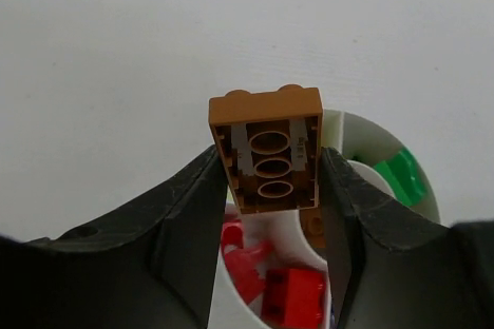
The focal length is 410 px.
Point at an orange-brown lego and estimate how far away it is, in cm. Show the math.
Position in the image: (266, 133)
Edge pixels: (219, 153), (320, 144)
Apparent size = √((320 - 219)² + (153 - 144)²) = 101 px
True size ≈ 3.2 cm
Depth = focal length · true size / apparent size = 410 · 3.2 / 101 = 13.0 cm
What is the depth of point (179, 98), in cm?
36.1
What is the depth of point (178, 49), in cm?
37.8
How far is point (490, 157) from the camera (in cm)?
40.8
